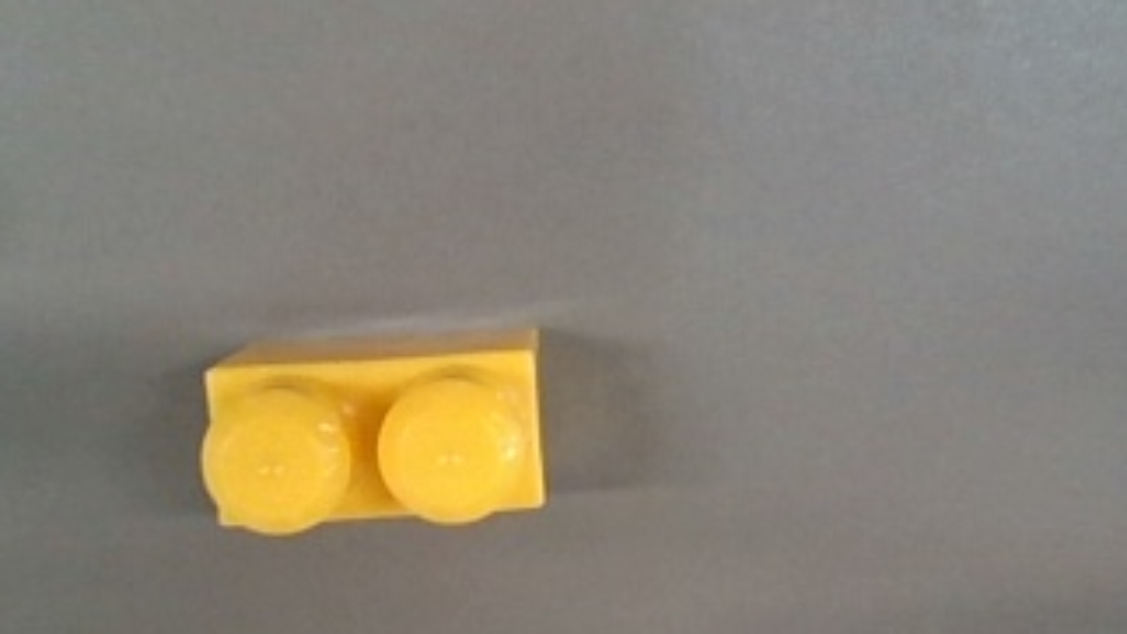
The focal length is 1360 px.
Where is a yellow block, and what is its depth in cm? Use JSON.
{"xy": [341, 429], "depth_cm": 24.4}
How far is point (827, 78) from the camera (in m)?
0.286
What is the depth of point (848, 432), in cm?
30.0
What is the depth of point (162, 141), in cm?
28.1
